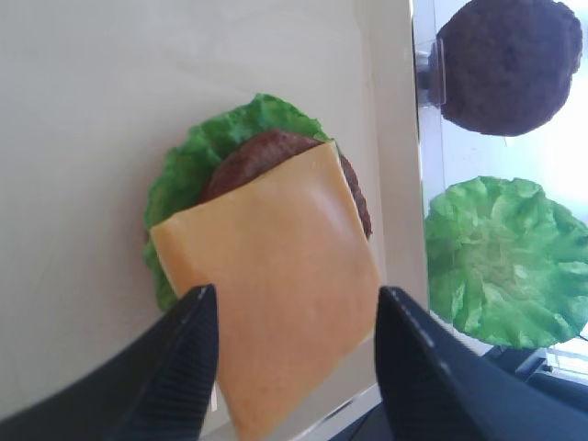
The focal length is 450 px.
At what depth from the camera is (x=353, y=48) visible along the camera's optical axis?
0.265m

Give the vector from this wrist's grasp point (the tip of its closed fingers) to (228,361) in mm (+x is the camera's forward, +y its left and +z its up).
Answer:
(24, 22, -23)

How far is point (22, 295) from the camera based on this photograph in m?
0.155

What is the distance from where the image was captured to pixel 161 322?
0.309 feet

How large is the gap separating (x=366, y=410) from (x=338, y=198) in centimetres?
17.1

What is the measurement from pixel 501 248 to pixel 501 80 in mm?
109

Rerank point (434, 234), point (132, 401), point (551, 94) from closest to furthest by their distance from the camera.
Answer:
1. point (132, 401)
2. point (551, 94)
3. point (434, 234)

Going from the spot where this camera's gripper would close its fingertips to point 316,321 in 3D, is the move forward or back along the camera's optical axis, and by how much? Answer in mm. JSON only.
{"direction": "forward", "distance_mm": 49}

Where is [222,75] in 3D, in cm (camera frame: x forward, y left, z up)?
(20.6, 3.3, 5.7)

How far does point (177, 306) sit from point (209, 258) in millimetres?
42

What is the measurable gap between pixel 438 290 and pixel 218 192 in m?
0.220

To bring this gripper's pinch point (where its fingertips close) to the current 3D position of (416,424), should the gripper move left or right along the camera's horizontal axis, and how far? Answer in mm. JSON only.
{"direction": "right", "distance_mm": 22}

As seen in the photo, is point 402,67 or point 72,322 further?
point 402,67

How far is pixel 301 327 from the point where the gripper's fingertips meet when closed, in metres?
0.047

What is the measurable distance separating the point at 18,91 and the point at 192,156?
0.060m

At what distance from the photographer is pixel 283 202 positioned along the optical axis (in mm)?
164

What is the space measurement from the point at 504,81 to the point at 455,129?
0.083 metres

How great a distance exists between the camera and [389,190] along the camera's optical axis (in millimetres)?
286

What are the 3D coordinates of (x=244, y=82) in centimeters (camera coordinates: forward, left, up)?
(21.4, 2.4, 5.6)

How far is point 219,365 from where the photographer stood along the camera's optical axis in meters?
0.143

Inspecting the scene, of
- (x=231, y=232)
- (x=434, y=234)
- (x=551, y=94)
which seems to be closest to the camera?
(x=231, y=232)

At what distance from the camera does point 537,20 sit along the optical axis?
0.261m

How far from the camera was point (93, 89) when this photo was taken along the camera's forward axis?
0.169m

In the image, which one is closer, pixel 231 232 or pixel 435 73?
pixel 231 232

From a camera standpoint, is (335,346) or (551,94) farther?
(551,94)

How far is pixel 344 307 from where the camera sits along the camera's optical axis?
18.1 cm

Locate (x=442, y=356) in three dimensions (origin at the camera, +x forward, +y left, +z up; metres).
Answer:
(0.083, -0.027, -0.028)
